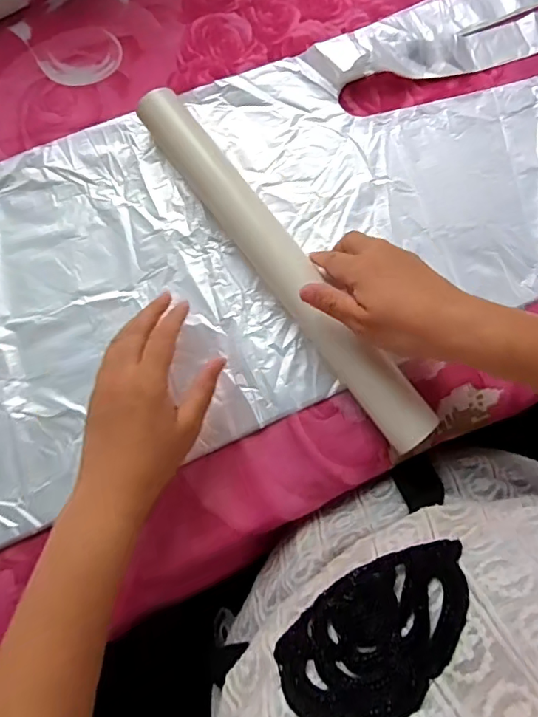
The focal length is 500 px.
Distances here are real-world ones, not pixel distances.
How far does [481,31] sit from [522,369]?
35.9 cm

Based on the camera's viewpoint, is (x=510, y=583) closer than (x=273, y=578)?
Yes

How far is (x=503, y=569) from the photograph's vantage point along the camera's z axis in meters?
0.261

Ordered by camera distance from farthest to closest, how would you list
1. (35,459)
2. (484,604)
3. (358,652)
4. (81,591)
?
(35,459), (81,591), (358,652), (484,604)

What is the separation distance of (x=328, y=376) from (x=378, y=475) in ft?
0.271

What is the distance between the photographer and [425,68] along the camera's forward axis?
1.373 feet

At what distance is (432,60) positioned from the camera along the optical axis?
417 mm

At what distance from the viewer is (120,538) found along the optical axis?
1.179 ft

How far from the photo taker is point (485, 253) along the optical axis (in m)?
0.408

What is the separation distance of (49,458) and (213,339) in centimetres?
14.6

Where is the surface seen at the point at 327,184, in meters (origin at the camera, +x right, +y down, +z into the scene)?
(0.054, -0.160, 0.428)

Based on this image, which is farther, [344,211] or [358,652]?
[344,211]

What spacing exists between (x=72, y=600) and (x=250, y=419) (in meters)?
0.149

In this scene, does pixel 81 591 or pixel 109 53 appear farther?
pixel 109 53

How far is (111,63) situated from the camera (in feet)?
1.508

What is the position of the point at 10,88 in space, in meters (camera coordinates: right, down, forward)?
(-0.244, -0.263, 0.469)

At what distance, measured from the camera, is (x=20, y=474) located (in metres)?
0.441

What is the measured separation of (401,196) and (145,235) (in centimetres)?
22.8

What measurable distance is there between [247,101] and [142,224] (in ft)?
0.491

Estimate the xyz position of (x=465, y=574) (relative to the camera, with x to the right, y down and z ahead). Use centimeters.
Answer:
(9.9, 9.9, 26.8)

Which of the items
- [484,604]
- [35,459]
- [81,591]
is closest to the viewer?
[484,604]

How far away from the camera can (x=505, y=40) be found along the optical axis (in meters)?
0.415

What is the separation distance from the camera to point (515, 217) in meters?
0.407
